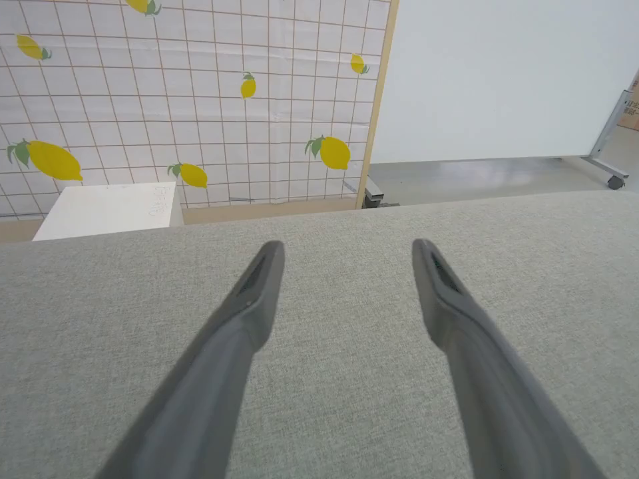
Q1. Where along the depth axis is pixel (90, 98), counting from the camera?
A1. 60.0 centimetres.

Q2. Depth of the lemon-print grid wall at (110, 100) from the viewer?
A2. 61.1 centimetres.

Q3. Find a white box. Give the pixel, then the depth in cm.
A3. (110, 209), 64.9 centimetres

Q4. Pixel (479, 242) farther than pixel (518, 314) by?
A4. 7.3 centimetres.

